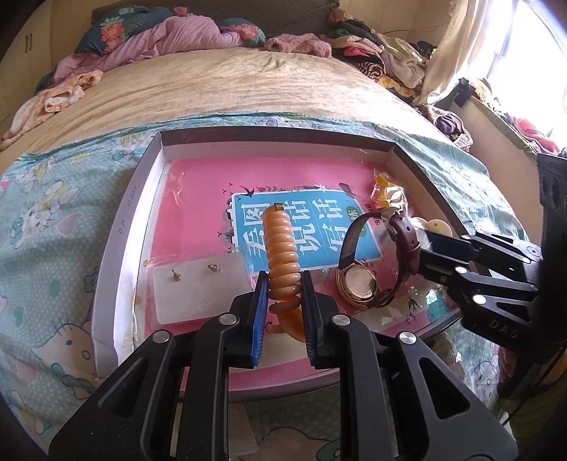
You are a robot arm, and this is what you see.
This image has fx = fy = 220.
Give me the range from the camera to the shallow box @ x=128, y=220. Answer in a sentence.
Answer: In camera coordinates, the shallow box @ x=128, y=220 has a depth of 0.129 m.
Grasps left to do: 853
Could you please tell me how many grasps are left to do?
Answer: There are 853 grasps left to do.
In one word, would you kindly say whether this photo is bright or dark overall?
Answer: Bright
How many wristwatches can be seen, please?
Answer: There is one wristwatch.
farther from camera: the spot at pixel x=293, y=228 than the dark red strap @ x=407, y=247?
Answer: yes
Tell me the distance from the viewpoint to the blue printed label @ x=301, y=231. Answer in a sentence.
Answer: The distance from the camera to the blue printed label @ x=301, y=231 comes out to 0.176 m.
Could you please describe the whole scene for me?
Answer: A black robotic gripper is reaching into a shallow container with a pink base, which holds a watch and several other small items. The container rests on a bed with patterned fabric, and folded or piled textiles can be seen towards the back. Bright light comes in from a window on the right.
